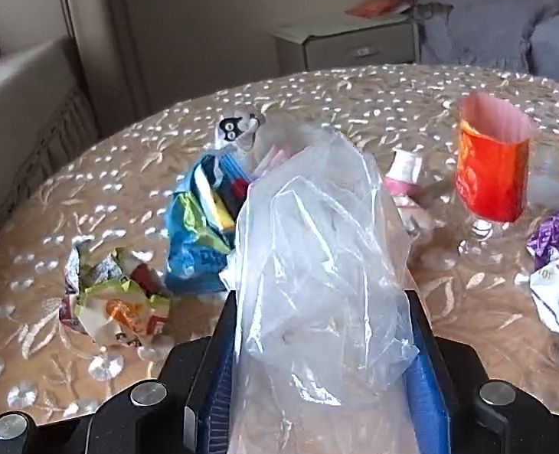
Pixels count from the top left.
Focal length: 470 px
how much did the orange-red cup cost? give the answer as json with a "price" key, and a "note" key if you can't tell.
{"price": null, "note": "can't tell from the photo"}
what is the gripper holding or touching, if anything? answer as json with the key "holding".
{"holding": "clear crumpled plastic bag or wrap"}
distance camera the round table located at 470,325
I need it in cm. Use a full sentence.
Measured from the camera, the round table located at 470,325 is 25.2 cm away.
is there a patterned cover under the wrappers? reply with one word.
yes
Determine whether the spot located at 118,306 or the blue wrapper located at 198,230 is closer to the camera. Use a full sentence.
Checking the spot located at 118,306 against the blue wrapper located at 198,230, the one with less depth is the spot located at 118,306.
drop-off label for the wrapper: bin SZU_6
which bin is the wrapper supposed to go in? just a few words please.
bin SZU_6
